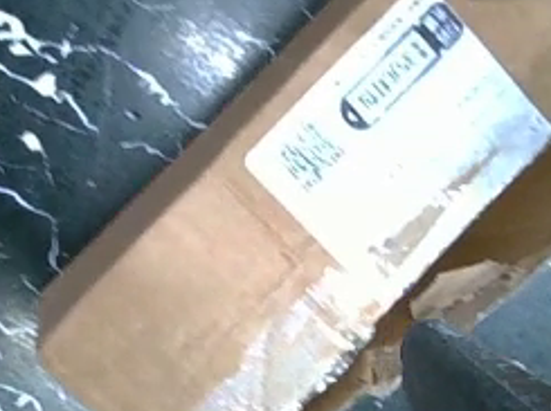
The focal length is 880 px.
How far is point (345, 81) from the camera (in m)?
0.255
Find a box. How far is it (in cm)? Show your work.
Pixel: (390, 176)
Edge pixels: (286, 47), (510, 291)
Span in the image = sqrt((510 - 286)^2 + (291 - 47)^2) = 331 px
Real span: about 10.4 cm
Distance = focal length * real span / span in the image = 880 * 10.4 / 331 = 27.6 cm
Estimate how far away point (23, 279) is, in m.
0.323
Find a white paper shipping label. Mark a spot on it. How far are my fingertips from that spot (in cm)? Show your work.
Where the fingertips would meet: at (178, 333), depth: about 14.9 cm
White paper shipping label: at (414, 131), depth: about 25.9 cm
Ahead = object depth - fingertip depth = 25.9 - 14.9 = 11.0 cm
Right of the fingertips: about 6.8 cm
Down from the fingertips: about -4.5 cm
Distance = sqrt(ahead^2 + right^2 + down^2) = sqrt(11.0^2 + 6.8^2 + (-4.5)^2) = 13.7 cm
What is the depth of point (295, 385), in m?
0.263
